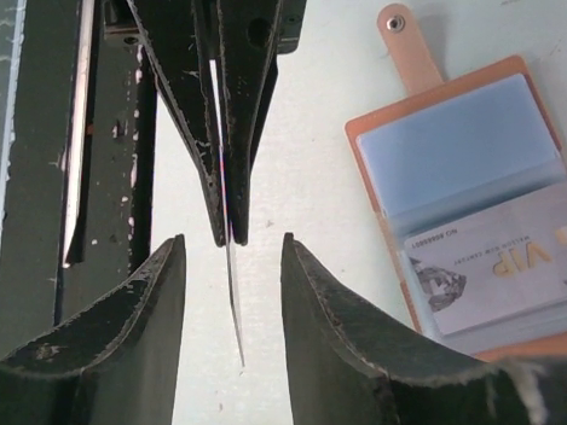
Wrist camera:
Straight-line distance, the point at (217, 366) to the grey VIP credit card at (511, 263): 18.2 centimeters.
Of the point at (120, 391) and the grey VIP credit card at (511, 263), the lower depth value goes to the point at (120, 391).
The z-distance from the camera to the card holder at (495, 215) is 28.6 centimeters.
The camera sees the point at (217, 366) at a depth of 33.2 centimeters.
